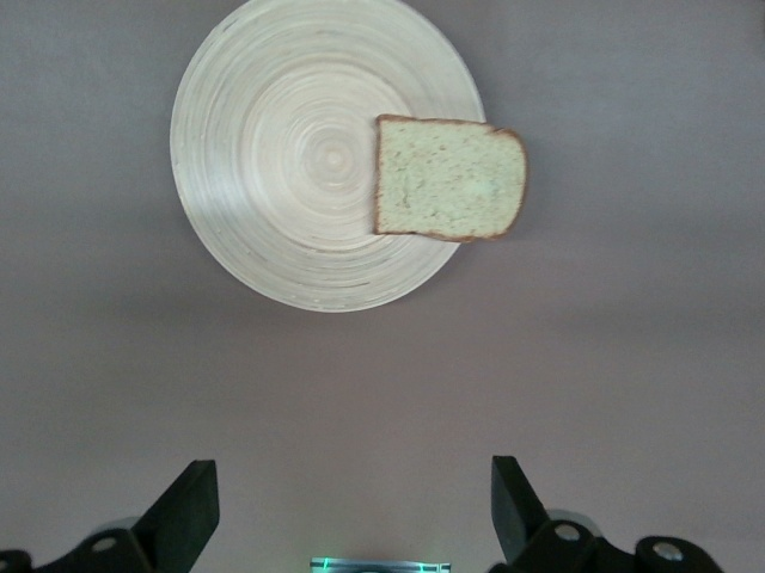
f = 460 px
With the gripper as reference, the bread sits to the right.
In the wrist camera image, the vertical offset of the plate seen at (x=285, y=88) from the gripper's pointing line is 9.2 inches up.
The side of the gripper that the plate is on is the left.
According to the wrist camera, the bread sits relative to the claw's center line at 5.9 inches up.
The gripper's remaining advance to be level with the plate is 12.0 inches.
